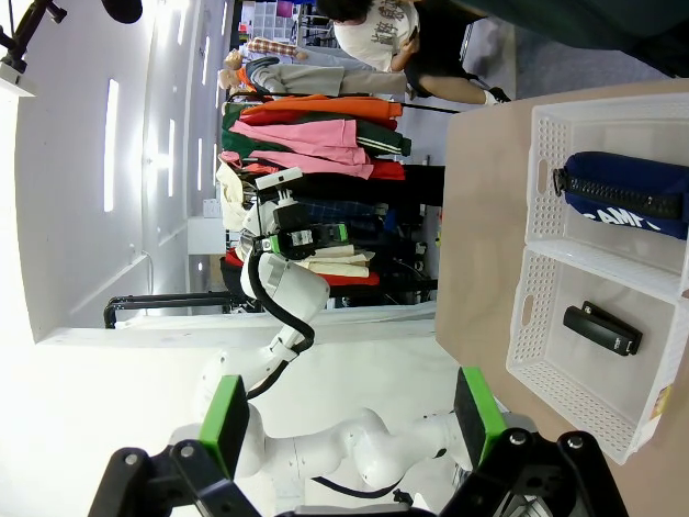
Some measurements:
* **deeper object, the spot at (86, 323) vs the spot at (61, 165):** The spot at (86, 323)
* **lens-to-spot at (346, 71) distance:** 2.99 meters
* **farther one between the spot at (142, 183) and the spot at (537, 49):** The spot at (142, 183)
